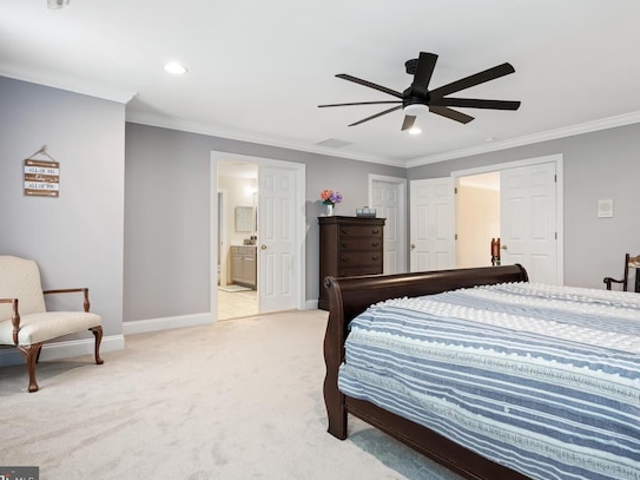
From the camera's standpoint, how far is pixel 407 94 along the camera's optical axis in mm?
2759

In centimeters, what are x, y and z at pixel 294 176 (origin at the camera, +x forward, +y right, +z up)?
(566, -38, 96)

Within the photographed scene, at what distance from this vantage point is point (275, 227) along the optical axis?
18.0ft

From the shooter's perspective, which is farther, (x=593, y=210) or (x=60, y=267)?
(x=593, y=210)

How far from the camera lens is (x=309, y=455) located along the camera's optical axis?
183 cm

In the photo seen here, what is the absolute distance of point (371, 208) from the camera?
20.6ft

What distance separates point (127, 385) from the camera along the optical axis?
9.08 ft

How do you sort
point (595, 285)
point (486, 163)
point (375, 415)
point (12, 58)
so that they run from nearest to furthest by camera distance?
point (375, 415) < point (12, 58) < point (595, 285) < point (486, 163)

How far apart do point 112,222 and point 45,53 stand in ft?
4.73

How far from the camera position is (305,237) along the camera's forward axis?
567 centimetres

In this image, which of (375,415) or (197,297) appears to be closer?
(375,415)

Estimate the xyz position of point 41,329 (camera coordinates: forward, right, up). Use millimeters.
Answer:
(2721, -1952, -631)

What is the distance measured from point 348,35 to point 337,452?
259 centimetres

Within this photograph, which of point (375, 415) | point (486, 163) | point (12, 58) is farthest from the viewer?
point (486, 163)

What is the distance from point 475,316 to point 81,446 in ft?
6.77

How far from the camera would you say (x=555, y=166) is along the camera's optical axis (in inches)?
188

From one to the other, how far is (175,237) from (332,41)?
2963 millimetres

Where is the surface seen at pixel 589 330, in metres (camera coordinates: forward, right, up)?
(1.40, 1.04, -0.35)

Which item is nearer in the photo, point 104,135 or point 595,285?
point 104,135

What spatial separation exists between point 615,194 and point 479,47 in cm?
285

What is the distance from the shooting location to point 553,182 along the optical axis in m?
4.80

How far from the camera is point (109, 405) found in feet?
8.02

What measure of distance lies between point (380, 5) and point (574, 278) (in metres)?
4.12
